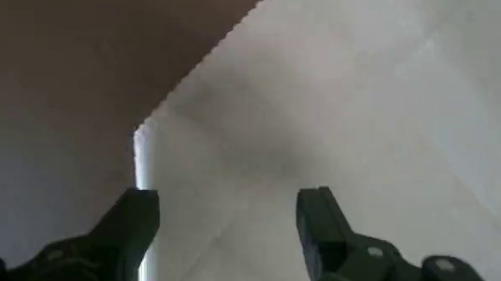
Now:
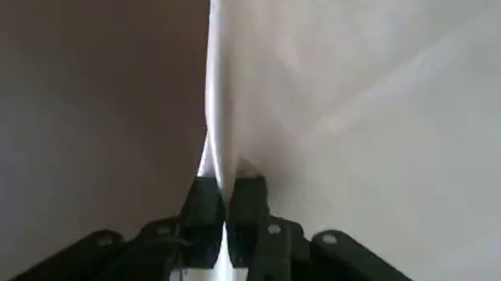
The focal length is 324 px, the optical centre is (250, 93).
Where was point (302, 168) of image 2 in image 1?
[238, 237]
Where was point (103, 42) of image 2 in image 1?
[79, 170]
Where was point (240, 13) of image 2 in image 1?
[169, 137]
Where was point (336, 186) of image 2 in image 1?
[268, 247]
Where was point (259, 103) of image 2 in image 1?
[196, 196]
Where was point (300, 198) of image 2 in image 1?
[242, 260]
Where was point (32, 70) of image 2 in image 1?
[35, 196]
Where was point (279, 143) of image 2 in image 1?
[216, 222]
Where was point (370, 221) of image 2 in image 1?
[300, 270]
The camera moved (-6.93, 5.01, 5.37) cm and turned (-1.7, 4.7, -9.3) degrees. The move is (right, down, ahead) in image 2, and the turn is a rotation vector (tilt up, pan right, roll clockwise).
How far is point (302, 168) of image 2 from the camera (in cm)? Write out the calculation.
Same point in image 1: (238, 237)
Lens distortion: small
Corrected for the turn = (238, 237) rotated by (1.7, -4.7, 9.3) degrees = (189, 221)
Disparity in x = 189 - 302 = -113 px
Pixels from centre = 189 - 250 = -61 px
Depth = (focal length × move right - pixels from centre × move ahead) / disparity = (324 × (-6.93) - (-61) × 5.37) / (-113) = (-2245.32 - (-327.57)) / (-113) = -1917.75 / (-113) = 17.0 cm
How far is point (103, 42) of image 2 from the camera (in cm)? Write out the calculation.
Same point in image 1: (79, 170)
Lens distortion: small
Corrected for the turn = (79, 170) rotated by (1.7, -4.7, 9.3) degrees = (34, 131)
Disparity in y = 131 - 42 = 89 px
Pixels from centre = 131 - 93 = 38 px
Depth = (focal length × move down - pixels from centre × move ahead) / disparity = (324 × 5.01 - 38 × 5.37) / 89 = (1623.24 - 204.06) / 89 = 1419.18 / 89 = 15.9 cm
